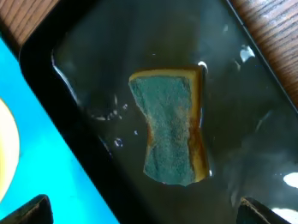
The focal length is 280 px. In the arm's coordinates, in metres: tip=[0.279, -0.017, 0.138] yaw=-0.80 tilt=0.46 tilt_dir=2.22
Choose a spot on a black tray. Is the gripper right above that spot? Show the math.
Black tray: at (274, 127)
Spot straight below the gripper: (226, 93)
Offset right in the picture ≈ 0.038 m
Offset up in the picture ≈ -0.020 m
Picture right, in the arm's axes = (cos(yaw), sin(yaw)) = (cos(-0.80), sin(-0.80)) = (0.697, -0.717)
Picture up, in the arm's axes = (-sin(yaw), cos(yaw)) = (0.717, 0.697)
Move = offset right × picture right + offset up × picture up = 0.038 × (0.697, -0.717) + (-0.020) × (0.717, 0.697) = (0.012, -0.041) m
Goal = tip + move = (0.279, -0.017) + (0.012, -0.041) = (0.291, -0.058) m
Distance to move = √(0.012² + (-0.041)²) = 0.043 m
Lined up (within 0.02 m)? 0.043 ≥ 0.02, so no
